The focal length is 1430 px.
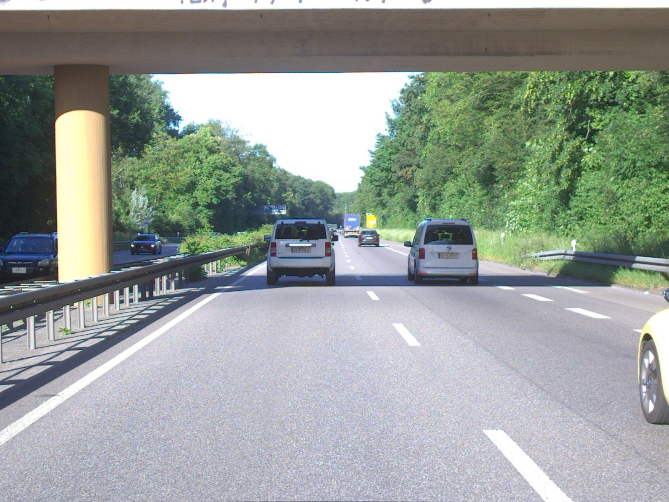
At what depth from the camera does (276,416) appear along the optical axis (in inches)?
456

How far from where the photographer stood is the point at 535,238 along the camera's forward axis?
210 ft

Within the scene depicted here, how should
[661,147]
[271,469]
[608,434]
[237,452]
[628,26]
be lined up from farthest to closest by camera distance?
[661,147], [628,26], [608,434], [237,452], [271,469]

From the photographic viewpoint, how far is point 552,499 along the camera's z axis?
26.7 ft

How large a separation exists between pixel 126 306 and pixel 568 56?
32.5ft

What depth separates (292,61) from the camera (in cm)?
2867

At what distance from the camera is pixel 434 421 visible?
11.3 metres

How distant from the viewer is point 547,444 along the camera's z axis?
398 inches

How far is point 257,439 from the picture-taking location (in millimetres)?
10270

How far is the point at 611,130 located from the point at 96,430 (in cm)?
4548

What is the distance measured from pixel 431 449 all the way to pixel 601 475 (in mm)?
1457

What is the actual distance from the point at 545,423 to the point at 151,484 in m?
3.91

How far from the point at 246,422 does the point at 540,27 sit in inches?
713

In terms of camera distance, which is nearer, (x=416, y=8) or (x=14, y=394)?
(x=14, y=394)

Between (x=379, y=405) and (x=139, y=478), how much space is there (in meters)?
3.97

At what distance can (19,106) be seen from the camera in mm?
78129

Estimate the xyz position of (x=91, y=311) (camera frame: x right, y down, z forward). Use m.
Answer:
(-3.82, 0.94, 22.54)

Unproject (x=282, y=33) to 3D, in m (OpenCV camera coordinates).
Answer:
(-0.99, -4.17, 27.65)

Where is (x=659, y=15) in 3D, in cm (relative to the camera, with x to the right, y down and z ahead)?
(612, -441, 2707)

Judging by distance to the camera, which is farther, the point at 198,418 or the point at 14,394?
the point at 14,394

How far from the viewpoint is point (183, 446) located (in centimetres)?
986

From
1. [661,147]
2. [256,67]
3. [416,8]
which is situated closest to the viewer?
[416,8]
